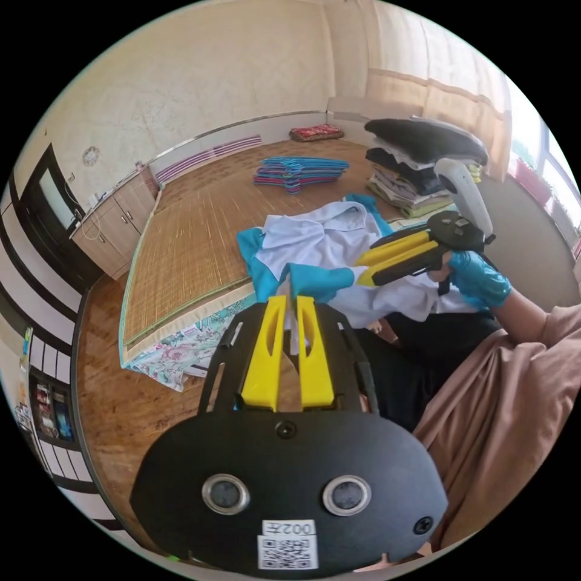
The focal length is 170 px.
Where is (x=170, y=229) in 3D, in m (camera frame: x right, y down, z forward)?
(-0.628, -0.334, 0.706)

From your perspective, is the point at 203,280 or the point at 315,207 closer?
the point at 203,280

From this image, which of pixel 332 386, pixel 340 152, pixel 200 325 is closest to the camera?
pixel 332 386

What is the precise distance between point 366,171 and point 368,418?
3.906ft

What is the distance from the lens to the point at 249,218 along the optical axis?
2.051ft

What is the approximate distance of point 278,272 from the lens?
416mm

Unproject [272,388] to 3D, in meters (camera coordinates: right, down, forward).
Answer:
(-0.008, 0.038, 0.064)

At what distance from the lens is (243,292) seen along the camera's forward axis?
1.426 feet

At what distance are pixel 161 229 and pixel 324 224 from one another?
87.6 cm

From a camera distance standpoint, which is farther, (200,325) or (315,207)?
(315,207)

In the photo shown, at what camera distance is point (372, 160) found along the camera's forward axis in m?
0.553

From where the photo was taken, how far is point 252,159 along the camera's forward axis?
1.198 meters

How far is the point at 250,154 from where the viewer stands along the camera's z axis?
132.3cm

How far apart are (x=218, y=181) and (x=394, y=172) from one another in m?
1.087

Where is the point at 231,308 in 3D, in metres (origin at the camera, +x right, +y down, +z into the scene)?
(-0.159, 0.035, 0.427)

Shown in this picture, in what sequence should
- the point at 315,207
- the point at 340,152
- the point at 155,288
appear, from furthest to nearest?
the point at 340,152, the point at 315,207, the point at 155,288

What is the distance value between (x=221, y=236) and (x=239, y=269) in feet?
0.686

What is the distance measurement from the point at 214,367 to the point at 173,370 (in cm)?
68.8

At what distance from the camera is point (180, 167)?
1300mm

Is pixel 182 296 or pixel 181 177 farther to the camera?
pixel 181 177

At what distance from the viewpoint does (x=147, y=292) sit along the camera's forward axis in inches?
19.15

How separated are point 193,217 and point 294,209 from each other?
52.0cm

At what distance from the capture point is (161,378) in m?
0.483
